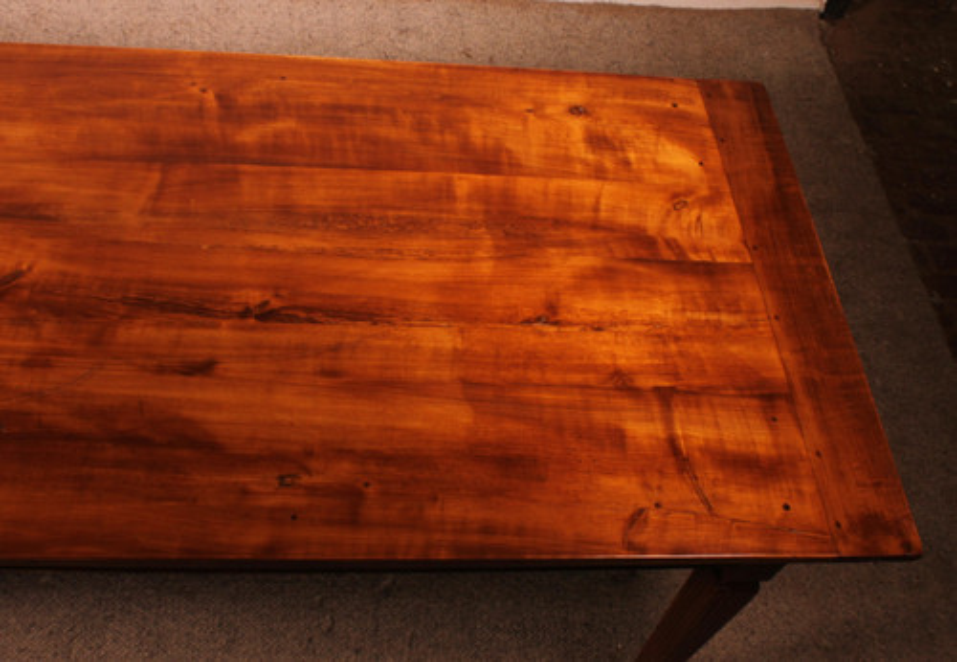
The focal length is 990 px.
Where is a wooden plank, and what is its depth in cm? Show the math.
Position in the image: (812, 330)
Endpoints: (732, 85), (885, 555)
Apparent span = √((885 - 732)² + (555 - 85)²) = 494 px
Physical span ≈ 75.0 cm
Depth = focal length × physical span / apparent span = 990 × 75.0 / 494 = 150.3 cm
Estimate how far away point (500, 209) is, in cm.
157.8
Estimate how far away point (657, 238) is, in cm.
157.7
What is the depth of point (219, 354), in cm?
139.2
